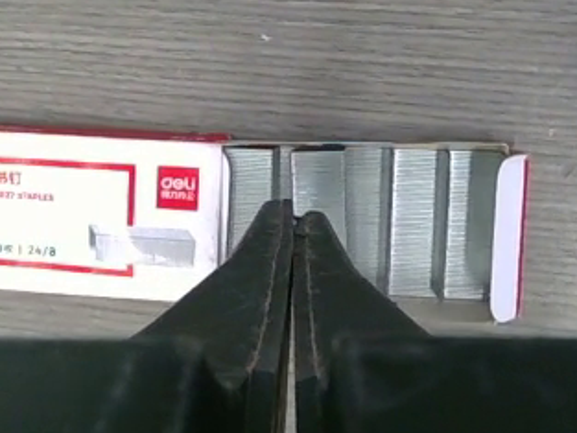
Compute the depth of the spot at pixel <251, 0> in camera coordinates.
16.7 cm

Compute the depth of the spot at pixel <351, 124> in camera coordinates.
16.9 cm

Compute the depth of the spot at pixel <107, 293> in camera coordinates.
17.5 cm

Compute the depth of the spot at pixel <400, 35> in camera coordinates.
16.3 cm

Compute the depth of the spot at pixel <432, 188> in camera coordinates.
16.7 cm

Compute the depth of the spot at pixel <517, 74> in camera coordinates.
16.1 cm

